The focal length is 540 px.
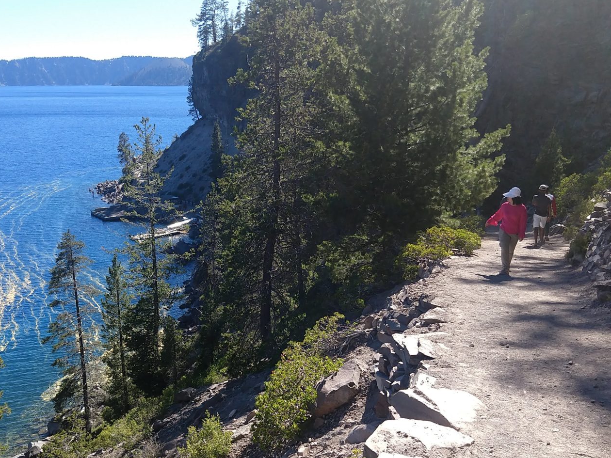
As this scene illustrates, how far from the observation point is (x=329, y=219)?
1934 cm

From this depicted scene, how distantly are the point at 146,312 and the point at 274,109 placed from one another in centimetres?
1434

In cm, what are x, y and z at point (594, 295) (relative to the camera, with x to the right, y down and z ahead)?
(628, 152, 1286)

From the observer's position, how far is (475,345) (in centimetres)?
1009

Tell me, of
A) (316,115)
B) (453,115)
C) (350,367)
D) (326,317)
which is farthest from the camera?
(316,115)

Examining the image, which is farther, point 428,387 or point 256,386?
point 256,386

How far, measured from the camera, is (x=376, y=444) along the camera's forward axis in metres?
6.87

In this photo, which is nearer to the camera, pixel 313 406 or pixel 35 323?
pixel 313 406

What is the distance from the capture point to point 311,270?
2308 cm

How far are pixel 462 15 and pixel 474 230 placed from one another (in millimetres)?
7552

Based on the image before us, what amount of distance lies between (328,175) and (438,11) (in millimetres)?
5894

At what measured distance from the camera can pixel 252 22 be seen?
21.1m

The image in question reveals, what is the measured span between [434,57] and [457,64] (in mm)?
708

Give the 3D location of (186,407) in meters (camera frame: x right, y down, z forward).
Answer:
(-4.76, 7.20, 20.79)

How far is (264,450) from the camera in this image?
9.45 metres

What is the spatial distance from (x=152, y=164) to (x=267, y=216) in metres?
9.92

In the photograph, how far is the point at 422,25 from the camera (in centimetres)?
1760

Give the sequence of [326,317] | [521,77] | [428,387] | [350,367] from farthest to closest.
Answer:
[521,77]
[326,317]
[350,367]
[428,387]

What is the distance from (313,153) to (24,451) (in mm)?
23201

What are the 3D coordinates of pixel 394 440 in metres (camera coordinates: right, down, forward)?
(1.13, 2.75, 7.00)

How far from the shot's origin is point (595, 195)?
21.0 m

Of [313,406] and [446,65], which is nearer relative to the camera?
[313,406]

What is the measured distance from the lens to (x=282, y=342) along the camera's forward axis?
18249 mm
